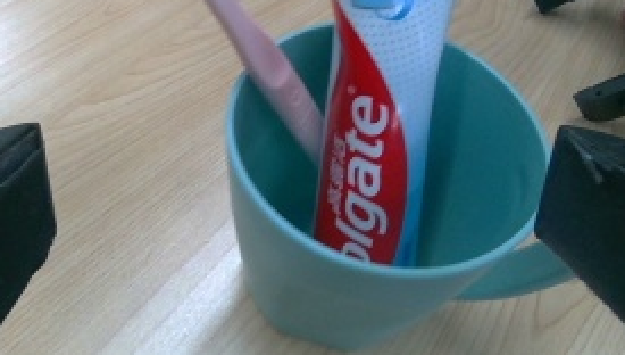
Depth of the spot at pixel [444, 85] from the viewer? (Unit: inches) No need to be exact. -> Roughly 7 inches from the viewpoint.
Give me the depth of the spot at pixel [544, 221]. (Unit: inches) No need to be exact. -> That's 4 inches.
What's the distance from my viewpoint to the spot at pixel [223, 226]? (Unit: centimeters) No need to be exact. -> Maybe 22 centimeters.
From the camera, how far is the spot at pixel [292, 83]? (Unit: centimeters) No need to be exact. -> It's 15 centimeters away.
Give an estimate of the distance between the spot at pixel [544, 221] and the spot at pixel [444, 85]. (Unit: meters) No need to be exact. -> I'd say 0.08 meters.
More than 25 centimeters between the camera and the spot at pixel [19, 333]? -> No.
